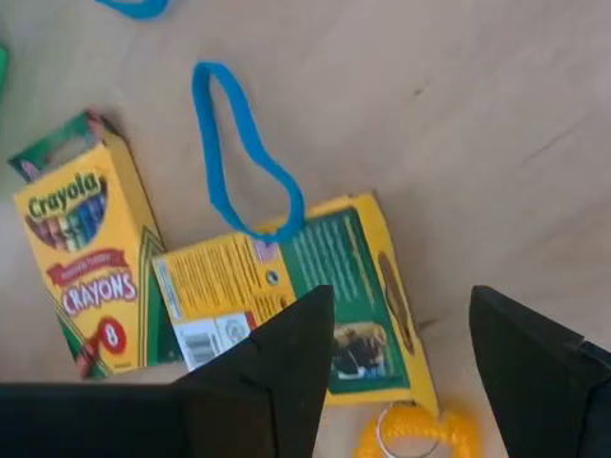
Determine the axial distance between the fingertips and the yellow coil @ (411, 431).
17 millimeters
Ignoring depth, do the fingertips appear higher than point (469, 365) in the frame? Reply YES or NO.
YES
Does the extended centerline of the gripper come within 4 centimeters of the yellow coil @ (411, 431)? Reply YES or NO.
NO
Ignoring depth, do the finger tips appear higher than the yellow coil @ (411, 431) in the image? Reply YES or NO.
YES
